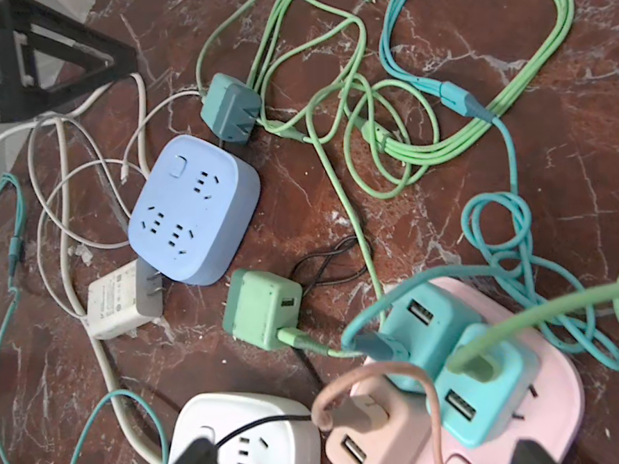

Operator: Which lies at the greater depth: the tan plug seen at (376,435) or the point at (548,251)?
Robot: The point at (548,251) is further away.
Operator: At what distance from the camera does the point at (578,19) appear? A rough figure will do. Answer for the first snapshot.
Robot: The point at (578,19) sits about 261 millimeters away.
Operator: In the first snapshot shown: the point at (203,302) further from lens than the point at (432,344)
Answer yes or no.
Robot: Yes
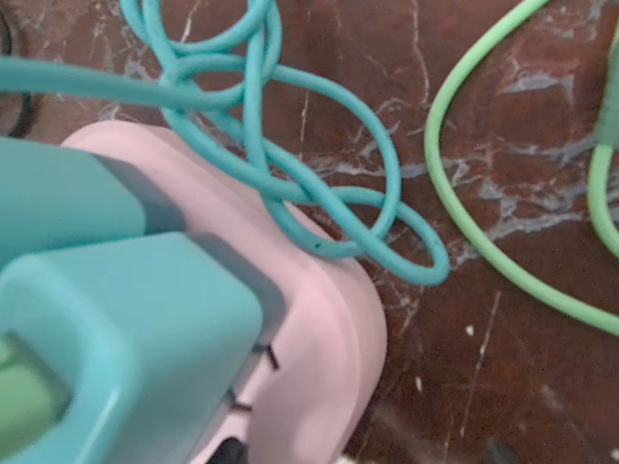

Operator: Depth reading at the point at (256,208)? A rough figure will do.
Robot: It's roughly 107 millimeters from the lens.
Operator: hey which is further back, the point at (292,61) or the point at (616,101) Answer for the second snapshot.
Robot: That's the point at (292,61).
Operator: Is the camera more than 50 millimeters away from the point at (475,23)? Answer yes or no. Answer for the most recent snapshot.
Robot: Yes
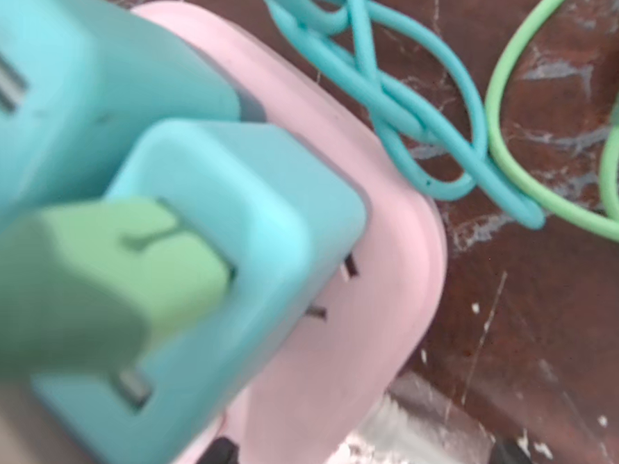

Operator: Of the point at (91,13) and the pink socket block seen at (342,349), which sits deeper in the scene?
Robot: It's the pink socket block seen at (342,349).
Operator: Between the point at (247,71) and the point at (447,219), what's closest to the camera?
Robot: That would be the point at (247,71).
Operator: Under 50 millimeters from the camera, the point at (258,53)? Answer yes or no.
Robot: No
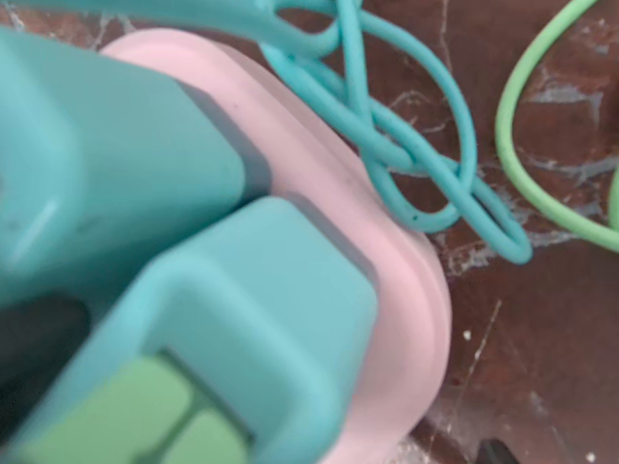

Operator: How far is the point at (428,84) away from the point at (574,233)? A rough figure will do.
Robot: ~49 millimeters
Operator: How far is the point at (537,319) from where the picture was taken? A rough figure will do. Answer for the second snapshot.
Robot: Roughly 110 millimeters.
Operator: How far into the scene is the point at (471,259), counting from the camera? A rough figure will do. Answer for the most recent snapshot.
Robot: Approximately 115 millimeters.
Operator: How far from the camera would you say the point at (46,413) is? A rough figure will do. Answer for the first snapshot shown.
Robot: Its depth is about 460 millimeters.
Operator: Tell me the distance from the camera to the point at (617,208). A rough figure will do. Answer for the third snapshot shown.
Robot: 102 millimeters, roughly.
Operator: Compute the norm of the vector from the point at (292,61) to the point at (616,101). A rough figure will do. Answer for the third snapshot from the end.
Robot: I get 83 millimeters.
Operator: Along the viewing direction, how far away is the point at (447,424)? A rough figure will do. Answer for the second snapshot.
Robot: It's 120 millimeters away.
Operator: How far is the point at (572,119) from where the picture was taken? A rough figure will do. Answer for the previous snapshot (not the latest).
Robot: 108 millimeters, roughly.
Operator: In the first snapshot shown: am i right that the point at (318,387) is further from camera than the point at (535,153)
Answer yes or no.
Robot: Yes
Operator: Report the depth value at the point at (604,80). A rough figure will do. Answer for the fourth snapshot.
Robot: About 101 millimeters.
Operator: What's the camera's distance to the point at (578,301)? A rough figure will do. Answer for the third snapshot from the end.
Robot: 105 millimeters.
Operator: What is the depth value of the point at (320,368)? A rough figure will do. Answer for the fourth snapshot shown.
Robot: It's about 50 millimeters away.
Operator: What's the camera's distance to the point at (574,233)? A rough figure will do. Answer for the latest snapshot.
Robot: Maybe 107 millimeters.
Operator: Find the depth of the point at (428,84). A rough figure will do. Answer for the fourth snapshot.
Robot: Looks like 112 millimeters.
